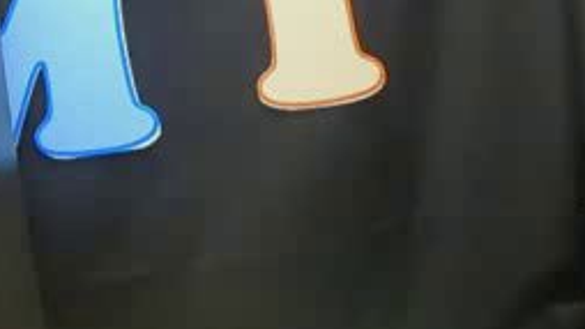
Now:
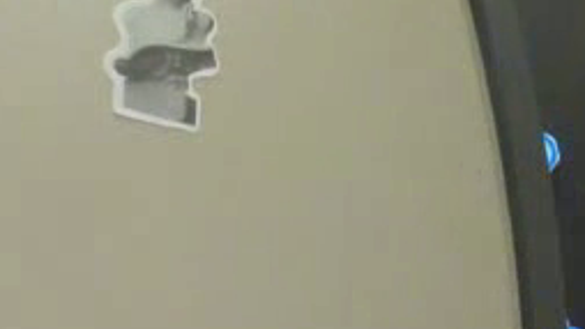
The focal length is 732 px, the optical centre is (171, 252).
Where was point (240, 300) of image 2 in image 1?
out of view
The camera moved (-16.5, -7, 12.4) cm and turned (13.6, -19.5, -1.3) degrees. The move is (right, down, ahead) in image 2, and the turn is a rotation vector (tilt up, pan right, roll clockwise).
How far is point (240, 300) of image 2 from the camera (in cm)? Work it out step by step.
In image 1: out of view, so can't triangulate
Depth: about 20.1 cm
